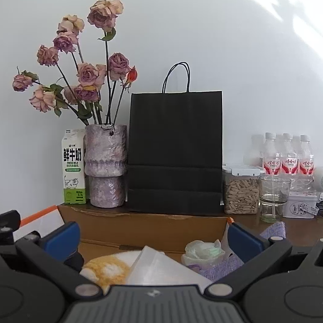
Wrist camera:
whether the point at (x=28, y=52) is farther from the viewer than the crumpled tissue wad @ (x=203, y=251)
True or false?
True.
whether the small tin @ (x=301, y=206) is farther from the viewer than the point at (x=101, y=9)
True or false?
True.
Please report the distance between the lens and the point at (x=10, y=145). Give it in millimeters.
811
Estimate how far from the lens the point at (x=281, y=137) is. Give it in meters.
0.621
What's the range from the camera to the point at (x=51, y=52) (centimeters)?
53.4
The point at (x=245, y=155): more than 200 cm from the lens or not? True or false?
False.
